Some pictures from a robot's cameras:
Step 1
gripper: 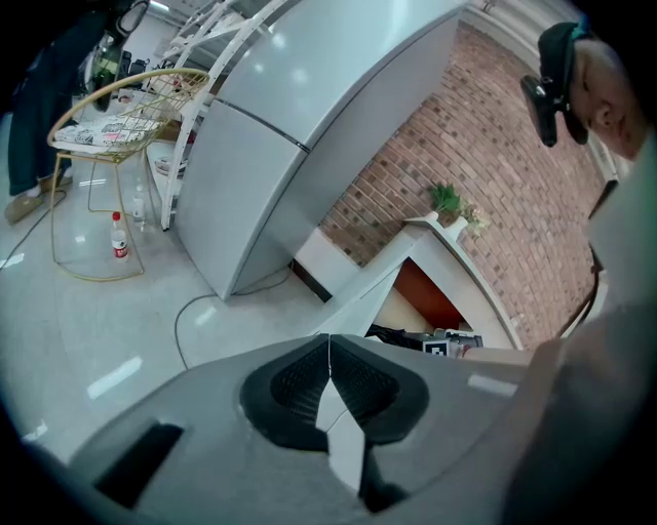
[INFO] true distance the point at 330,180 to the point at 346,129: 22.2 cm
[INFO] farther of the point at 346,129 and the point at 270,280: the point at 270,280
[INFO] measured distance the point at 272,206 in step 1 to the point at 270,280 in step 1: 59.7 cm
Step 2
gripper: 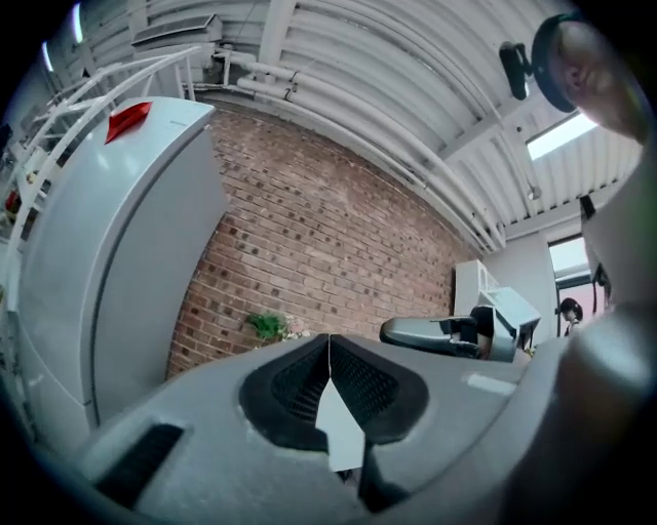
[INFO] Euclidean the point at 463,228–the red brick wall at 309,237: 214.4 cm
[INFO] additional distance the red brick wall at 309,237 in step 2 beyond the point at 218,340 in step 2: 30.5 cm
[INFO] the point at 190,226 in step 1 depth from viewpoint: 51.7 cm
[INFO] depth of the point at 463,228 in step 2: 172.9 cm
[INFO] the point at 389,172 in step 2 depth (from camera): 139.7 cm
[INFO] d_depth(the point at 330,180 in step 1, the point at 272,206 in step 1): 18.3 cm
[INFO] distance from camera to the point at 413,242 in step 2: 131.3 cm
